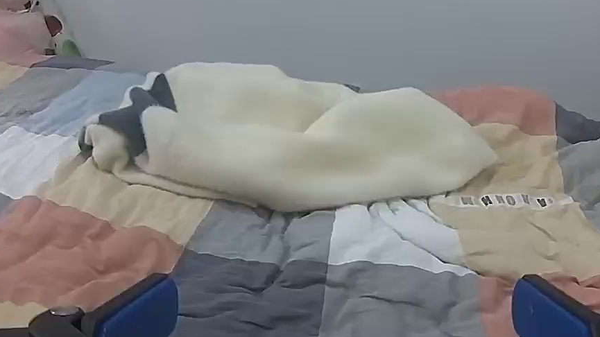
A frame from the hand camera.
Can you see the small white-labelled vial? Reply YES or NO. NO
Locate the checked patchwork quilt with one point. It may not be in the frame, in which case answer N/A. (35,236)
